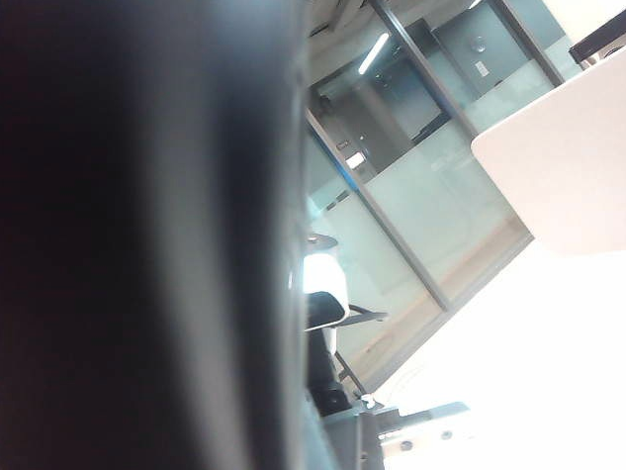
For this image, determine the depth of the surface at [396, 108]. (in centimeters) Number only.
337.8

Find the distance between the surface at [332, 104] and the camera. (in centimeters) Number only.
334.0

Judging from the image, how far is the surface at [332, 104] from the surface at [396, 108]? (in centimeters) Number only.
48.0

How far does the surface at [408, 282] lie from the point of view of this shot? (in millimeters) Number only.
3192

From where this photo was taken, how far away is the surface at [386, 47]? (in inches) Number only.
135.7

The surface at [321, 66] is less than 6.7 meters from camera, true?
Yes

